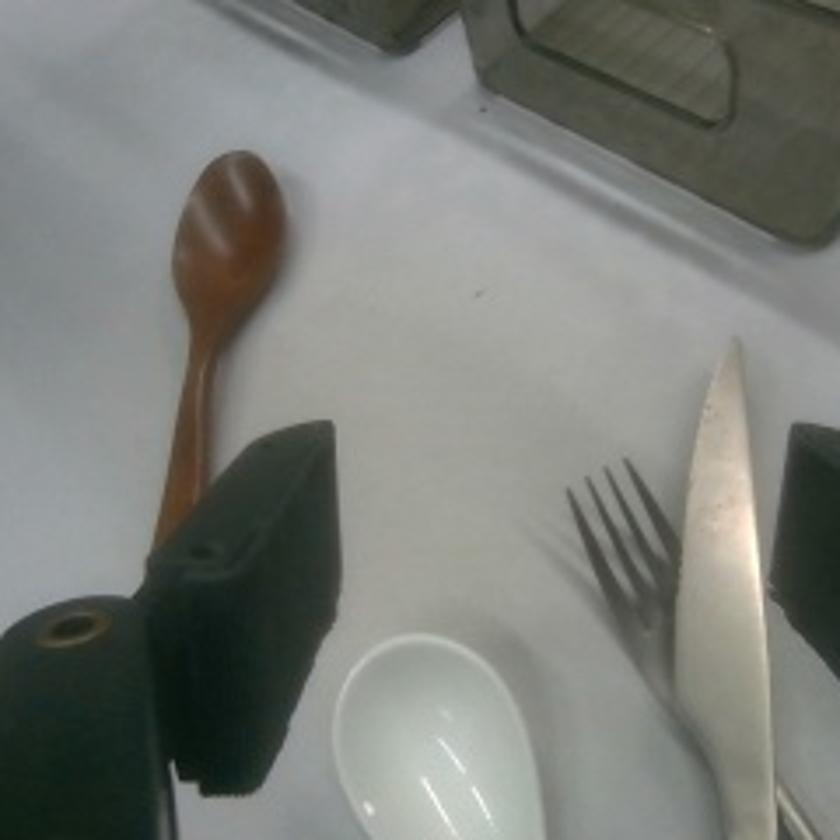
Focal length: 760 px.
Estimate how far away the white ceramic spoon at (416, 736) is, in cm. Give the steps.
True size ≈ 4.3 cm
Edges: (334, 736), (526, 736)
Apparent size = 526 − 334 = 192 px
Distance from the camera = focal length × true size ÷ apparent size = 760 × 4.3 ÷ 192 = 17.0 cm
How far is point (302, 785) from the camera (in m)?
0.18
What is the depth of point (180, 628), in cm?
6.5
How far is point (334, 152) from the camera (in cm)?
29.1
